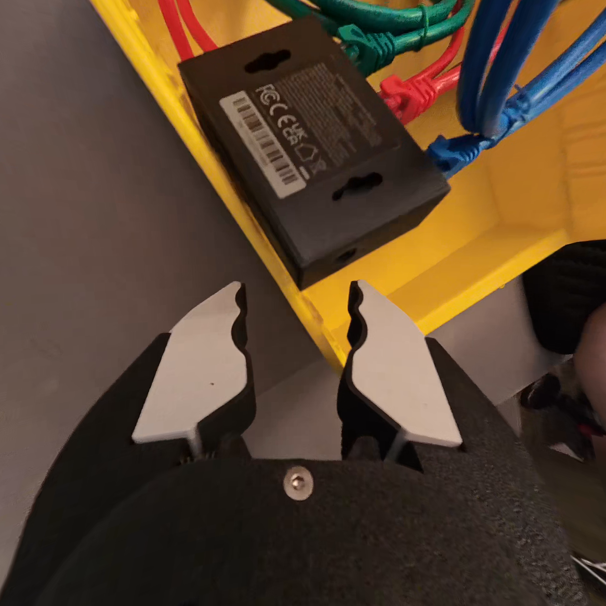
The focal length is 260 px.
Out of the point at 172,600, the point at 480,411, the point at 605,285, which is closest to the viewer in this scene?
the point at 172,600

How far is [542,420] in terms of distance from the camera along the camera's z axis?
158.6 cm

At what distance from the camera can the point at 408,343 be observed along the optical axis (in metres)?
0.089

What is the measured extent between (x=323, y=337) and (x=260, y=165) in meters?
0.074

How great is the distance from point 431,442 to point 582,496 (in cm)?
44.9

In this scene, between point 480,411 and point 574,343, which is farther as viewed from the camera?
point 574,343

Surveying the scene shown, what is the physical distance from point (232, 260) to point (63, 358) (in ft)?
0.468

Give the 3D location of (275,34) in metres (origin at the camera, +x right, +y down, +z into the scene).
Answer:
(-0.009, -0.092, 0.088)

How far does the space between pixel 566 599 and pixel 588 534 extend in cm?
44.1

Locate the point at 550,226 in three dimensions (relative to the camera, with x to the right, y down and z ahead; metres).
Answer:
(0.194, -0.060, 0.204)

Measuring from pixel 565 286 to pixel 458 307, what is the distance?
0.521 ft

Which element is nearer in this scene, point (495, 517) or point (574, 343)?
point (495, 517)

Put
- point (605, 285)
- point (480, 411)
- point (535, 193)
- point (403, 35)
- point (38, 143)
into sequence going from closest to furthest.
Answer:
point (480, 411), point (403, 35), point (38, 143), point (535, 193), point (605, 285)

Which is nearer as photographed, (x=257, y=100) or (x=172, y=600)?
(x=172, y=600)

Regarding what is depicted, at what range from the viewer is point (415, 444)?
0.061 metres

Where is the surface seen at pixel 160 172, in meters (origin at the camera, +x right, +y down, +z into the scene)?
(-0.092, -0.084, 0.166)

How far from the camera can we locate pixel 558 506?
0.312m

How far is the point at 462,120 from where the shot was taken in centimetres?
8.3

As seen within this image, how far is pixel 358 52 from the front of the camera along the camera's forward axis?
0.097 m

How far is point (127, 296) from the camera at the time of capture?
0.186 meters

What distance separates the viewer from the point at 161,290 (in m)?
0.191

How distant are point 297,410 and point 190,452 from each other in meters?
0.211

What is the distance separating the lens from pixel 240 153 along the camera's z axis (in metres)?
0.078
